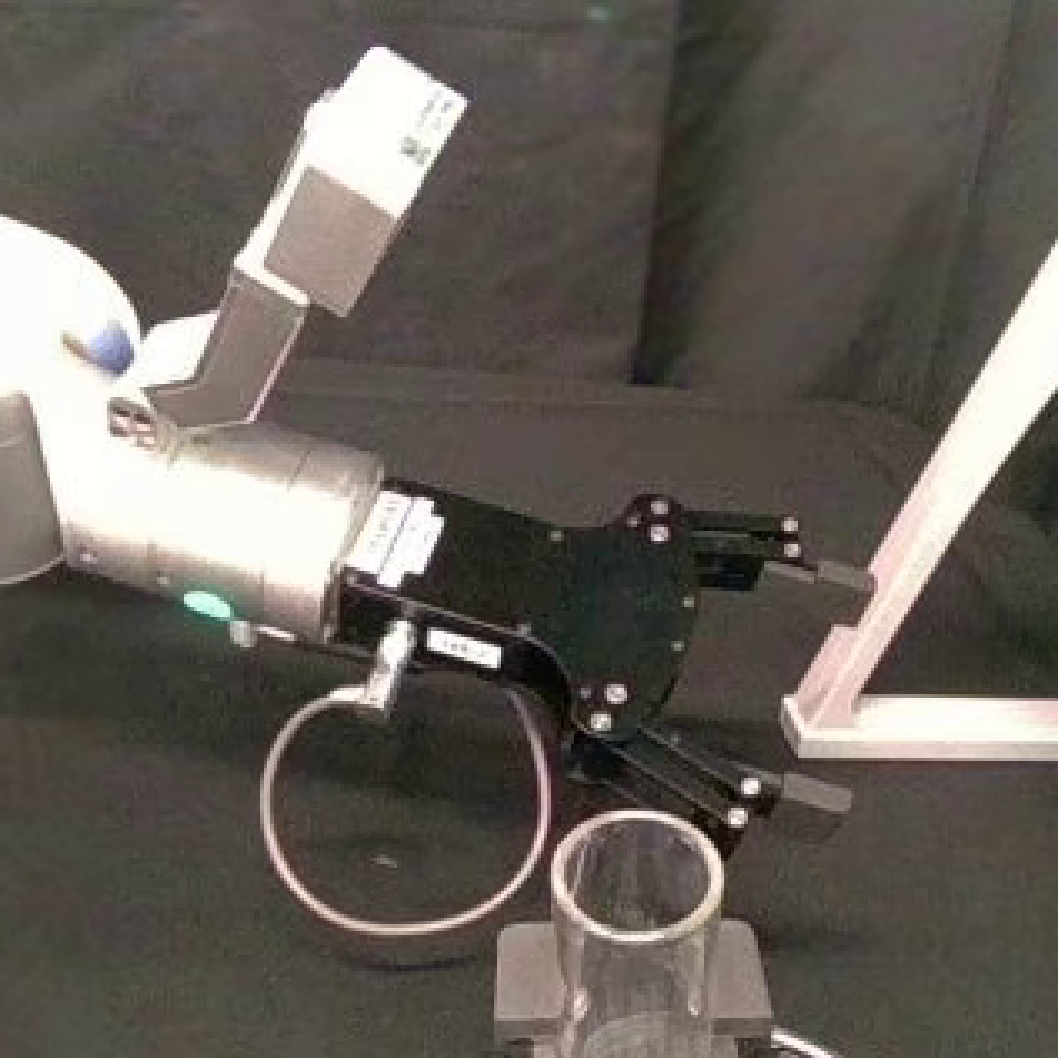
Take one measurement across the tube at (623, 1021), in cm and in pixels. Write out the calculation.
Physical size ≈ 1.6 cm
Endpoints: (562, 1021), (712, 1021)
Size in the image = 712 - 562 = 150 px
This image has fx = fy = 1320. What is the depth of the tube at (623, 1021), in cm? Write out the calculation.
Distance from the camera = focal length * physical size / size in the image = 1320 * 1.6 / 150 = 14.1 cm
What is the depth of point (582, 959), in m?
0.136
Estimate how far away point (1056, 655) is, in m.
0.616
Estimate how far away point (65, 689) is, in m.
0.495
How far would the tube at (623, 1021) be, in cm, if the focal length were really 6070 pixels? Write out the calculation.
Distance from the camera = focal length * physical size / size in the image = 6070 * 1.6 / 150 = 64.7 cm
